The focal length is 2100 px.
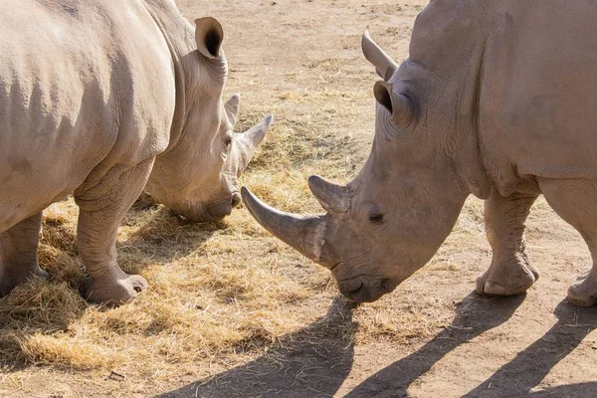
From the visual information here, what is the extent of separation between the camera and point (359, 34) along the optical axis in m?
27.7

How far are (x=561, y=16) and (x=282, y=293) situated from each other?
4.06 metres

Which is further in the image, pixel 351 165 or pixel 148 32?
pixel 351 165

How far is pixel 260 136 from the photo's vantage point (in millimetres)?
16656

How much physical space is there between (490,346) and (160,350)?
184 cm

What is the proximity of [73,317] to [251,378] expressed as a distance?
62.1 inches

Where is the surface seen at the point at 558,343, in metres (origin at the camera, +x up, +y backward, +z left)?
(-0.80, -11.68, -1.44)

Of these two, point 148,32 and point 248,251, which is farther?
point 248,251

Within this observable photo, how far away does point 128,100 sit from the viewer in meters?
11.8

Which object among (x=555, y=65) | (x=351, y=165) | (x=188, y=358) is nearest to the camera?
(x=555, y=65)

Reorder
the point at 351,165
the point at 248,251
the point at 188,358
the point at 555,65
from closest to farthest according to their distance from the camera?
the point at 555,65, the point at 188,358, the point at 248,251, the point at 351,165

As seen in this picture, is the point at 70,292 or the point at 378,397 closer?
the point at 378,397

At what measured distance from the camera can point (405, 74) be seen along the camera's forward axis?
1094 centimetres

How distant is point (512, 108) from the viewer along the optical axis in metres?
10.0

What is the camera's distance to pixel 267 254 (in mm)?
14766

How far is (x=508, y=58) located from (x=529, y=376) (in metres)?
1.83

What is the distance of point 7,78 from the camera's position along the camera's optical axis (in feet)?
33.9

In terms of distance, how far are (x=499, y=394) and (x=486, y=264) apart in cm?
347

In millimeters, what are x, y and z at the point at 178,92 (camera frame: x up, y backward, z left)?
(680, -13383, 763)

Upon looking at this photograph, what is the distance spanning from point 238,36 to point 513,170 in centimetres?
1793

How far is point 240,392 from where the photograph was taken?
10883 mm

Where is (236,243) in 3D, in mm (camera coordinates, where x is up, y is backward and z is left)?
(-320, -15227, 450)

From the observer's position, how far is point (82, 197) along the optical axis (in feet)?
40.9
